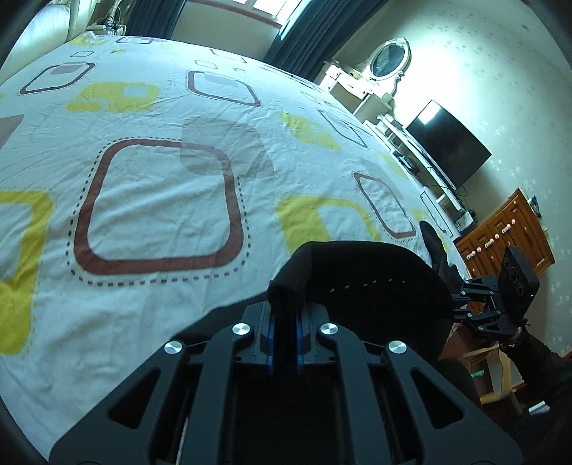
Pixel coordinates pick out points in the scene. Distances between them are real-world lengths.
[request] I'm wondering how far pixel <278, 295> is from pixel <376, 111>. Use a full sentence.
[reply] Pixel <376, 111> and pixel <278, 295> sit about 2604 millimeters from each other.
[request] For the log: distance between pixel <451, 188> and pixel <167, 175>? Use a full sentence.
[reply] The straight-line distance between pixel <451, 188> and pixel <167, 175> is 2004 millimeters.
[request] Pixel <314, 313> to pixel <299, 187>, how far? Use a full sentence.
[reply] The estimated distance from pixel <299, 187> to pixel <314, 313> is 320 millimeters.
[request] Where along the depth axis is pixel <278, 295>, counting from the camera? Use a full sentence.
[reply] The z-distance from the camera to pixel <278, 295> is 104 millimeters.
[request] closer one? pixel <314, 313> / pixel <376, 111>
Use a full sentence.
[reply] Between pixel <314, 313> and pixel <376, 111>, the one closer to the camera is pixel <314, 313>.
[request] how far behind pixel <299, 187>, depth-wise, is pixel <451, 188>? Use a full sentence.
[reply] Relative to pixel <299, 187>, pixel <451, 188> is further back by 1073 millimeters.
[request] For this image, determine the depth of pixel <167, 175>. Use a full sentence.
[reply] Seen from the camera, pixel <167, 175> lies at a depth of 265 millimeters.
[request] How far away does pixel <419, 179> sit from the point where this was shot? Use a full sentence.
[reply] Pixel <419, 179> appears at a camera distance of 1750 millimeters.
